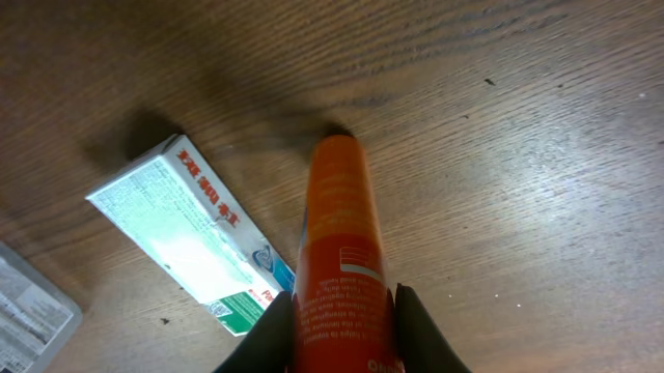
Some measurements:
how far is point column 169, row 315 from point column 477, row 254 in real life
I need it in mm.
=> 220 mm
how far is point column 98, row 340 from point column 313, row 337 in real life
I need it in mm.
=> 288 mm
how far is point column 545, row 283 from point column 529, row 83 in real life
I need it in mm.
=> 128 mm
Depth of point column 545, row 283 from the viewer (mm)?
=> 206 mm
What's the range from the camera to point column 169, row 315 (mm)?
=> 249 mm
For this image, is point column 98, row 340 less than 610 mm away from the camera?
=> yes
